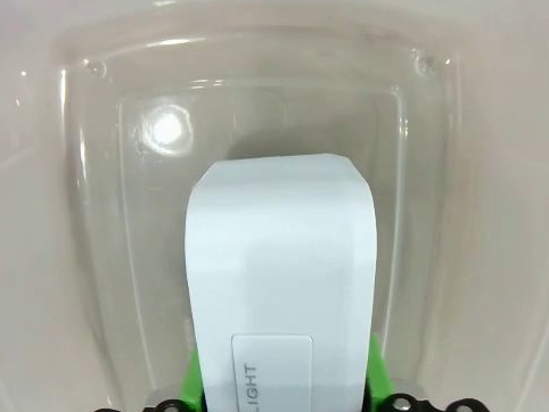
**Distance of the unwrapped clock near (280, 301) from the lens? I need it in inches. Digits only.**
3.8

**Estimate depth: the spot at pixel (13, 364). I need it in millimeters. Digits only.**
195

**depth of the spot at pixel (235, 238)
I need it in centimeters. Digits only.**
9.3

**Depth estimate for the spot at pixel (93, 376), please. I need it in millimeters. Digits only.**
196

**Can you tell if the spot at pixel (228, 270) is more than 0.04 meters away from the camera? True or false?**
true

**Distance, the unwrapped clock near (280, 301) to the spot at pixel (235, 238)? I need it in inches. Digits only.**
0.7

